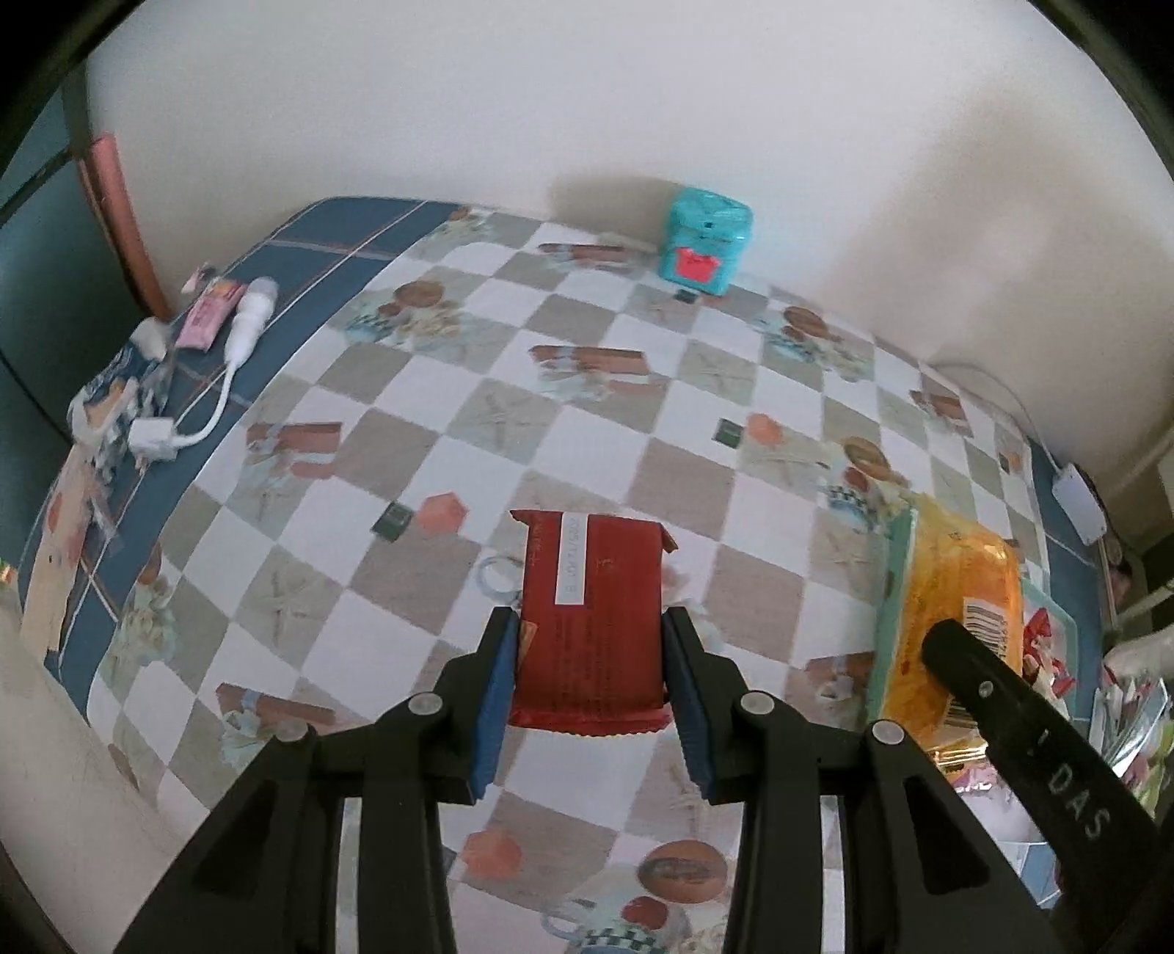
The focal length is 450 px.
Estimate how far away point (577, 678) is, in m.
0.10
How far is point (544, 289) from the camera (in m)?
0.39
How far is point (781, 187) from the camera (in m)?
0.34
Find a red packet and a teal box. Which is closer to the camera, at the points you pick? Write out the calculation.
Red packet: at (588, 654), depth ≈ 10.4 cm
Teal box: at (706, 236), depth ≈ 34.9 cm
Comparison: 10.4 < 34.9
Closer: red packet
